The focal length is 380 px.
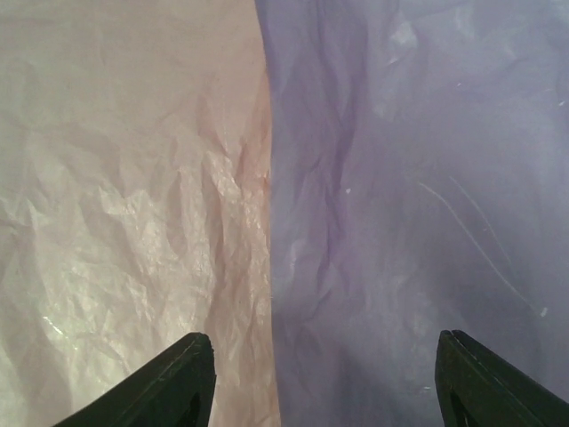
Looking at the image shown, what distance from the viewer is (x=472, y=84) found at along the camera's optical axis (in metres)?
0.156

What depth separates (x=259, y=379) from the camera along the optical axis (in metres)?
0.167

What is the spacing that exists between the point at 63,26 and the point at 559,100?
0.813ft

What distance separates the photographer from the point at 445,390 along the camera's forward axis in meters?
0.087

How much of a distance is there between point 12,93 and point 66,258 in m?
0.087

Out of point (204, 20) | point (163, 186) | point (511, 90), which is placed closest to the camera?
point (511, 90)

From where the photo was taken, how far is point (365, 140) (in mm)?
159

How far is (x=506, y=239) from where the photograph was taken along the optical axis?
146 mm

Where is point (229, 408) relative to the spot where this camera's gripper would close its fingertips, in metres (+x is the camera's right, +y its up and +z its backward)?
(-0.034, -0.048, -0.069)

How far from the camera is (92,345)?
0.553 ft

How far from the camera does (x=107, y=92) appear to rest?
201mm

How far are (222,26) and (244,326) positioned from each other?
6.33 inches

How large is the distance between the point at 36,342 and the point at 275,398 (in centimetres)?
10.2

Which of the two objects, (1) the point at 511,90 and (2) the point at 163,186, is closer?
(1) the point at 511,90

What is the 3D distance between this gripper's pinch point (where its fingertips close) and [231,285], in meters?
0.091

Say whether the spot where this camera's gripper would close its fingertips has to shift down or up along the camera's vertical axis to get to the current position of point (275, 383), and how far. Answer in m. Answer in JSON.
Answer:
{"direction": "down", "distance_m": 0.040}

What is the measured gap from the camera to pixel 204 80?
20.6 cm

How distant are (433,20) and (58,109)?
0.181 m

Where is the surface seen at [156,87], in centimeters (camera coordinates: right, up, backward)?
(-6.5, 6.5, -20.3)

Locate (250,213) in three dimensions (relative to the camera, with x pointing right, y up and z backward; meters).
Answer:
(-0.016, 0.000, -0.188)

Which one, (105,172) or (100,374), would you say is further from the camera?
(105,172)

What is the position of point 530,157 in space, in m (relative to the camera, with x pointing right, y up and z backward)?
(0.104, 0.024, -0.151)

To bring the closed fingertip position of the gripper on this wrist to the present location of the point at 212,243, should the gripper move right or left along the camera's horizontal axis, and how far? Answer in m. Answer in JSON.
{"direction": "left", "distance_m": 0.044}

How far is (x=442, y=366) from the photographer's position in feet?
0.298

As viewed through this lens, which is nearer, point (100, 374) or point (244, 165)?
point (100, 374)

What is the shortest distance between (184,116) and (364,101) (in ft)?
0.303

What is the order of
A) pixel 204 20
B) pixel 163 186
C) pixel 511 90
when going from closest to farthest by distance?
pixel 511 90, pixel 163 186, pixel 204 20
